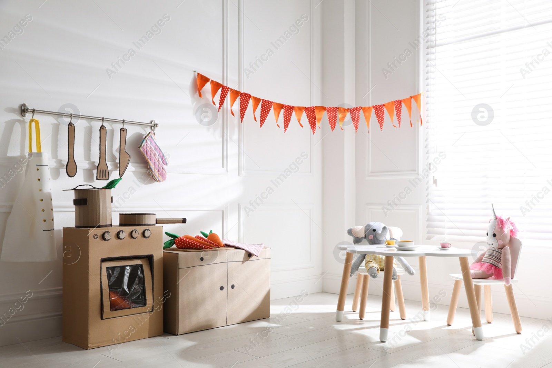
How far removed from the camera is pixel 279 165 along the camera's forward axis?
3850 millimetres

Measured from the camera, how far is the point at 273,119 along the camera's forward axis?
3.80 metres

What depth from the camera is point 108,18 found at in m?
2.84

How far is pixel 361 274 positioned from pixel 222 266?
983 mm

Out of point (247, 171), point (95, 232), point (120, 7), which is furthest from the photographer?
point (247, 171)

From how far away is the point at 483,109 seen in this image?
3.38 meters

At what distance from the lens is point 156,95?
3074 millimetres

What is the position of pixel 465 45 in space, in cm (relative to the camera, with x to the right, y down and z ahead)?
(146, -107, 350)

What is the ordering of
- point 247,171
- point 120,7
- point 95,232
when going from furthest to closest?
point 247,171 > point 120,7 > point 95,232

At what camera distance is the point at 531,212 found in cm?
313

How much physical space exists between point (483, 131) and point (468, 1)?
102cm

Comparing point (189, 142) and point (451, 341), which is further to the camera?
point (189, 142)

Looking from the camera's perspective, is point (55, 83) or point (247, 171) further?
point (247, 171)

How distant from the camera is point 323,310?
3307 millimetres

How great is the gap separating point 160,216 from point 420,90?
2.29 meters

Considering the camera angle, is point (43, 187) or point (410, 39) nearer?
point (43, 187)

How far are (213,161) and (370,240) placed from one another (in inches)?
50.2

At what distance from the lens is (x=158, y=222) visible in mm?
2688

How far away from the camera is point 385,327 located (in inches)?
97.6

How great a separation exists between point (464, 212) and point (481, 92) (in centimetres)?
91

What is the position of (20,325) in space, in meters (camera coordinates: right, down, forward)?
(-1.39, 0.77, 2.48)

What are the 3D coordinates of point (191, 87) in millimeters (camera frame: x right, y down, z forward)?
(-604, -692, 3275)

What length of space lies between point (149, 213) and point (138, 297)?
0.52m
